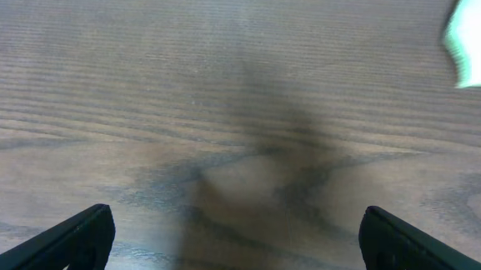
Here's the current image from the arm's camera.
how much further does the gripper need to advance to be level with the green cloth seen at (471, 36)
18.4 centimeters.
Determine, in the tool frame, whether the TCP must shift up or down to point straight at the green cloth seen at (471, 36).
Up.
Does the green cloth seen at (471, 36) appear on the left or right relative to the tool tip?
Right.
